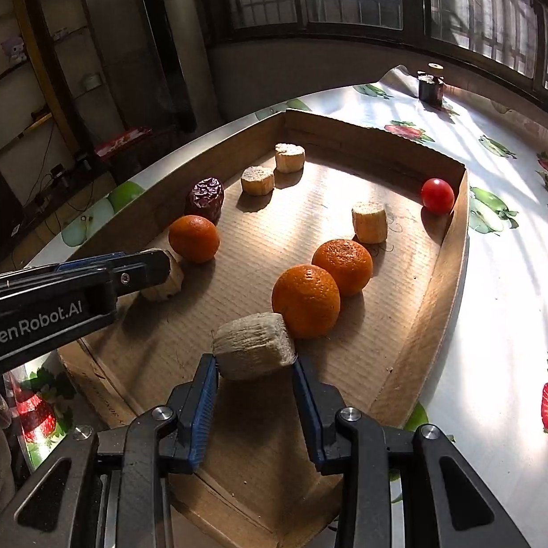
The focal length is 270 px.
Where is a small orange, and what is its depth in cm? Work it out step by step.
Location: (304, 294)
Edge pixels: (285, 270), (329, 329)
Span in pixels = sqrt((329 - 285)**2 + (329 - 270)**2) = 74 px
True span ~ 3.5 cm
Depth = focal length * true span / span in pixels = 270 * 3.5 / 74 = 12.8 cm
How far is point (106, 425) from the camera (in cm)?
8.9
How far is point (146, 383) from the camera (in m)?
0.139
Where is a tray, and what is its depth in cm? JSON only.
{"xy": [257, 494], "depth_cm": 10.0}
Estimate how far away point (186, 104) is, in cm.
143.6
